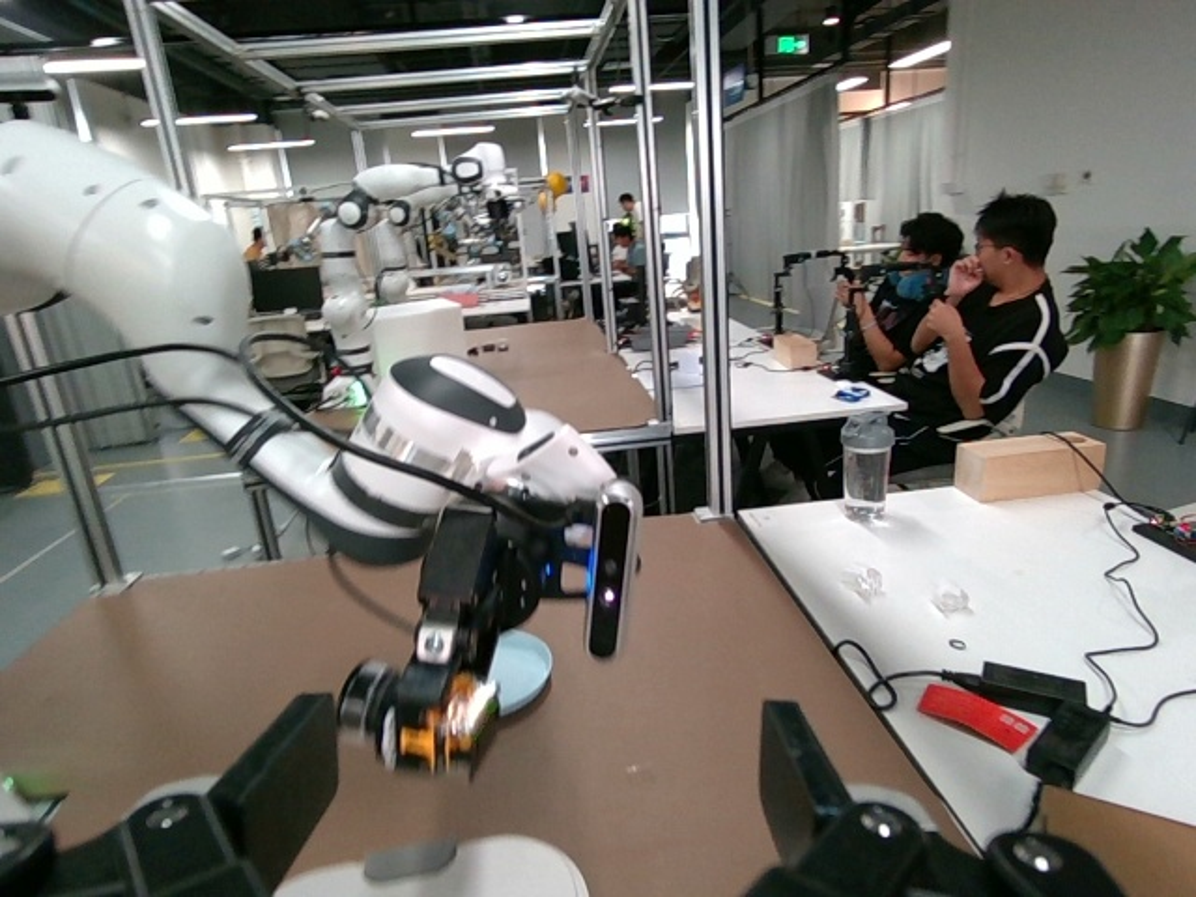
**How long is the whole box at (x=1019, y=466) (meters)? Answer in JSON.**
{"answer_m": 0.266}

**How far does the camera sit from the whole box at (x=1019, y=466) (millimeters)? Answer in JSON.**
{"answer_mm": 1353}

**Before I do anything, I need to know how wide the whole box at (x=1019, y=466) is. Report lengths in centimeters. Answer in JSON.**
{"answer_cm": 11.5}

